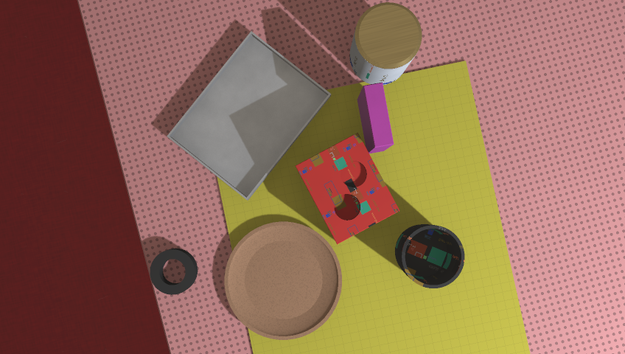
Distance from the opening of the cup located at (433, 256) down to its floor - 0.069 m
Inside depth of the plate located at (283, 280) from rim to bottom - 0.008 m
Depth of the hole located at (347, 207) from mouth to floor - 0.015 m
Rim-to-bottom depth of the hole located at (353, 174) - 0.006 m
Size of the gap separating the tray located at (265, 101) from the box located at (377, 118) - 0.033 m
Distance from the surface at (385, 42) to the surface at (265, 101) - 0.183 m
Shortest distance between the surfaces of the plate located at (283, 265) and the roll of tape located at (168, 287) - 0.036 m
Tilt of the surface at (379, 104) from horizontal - 0 degrees
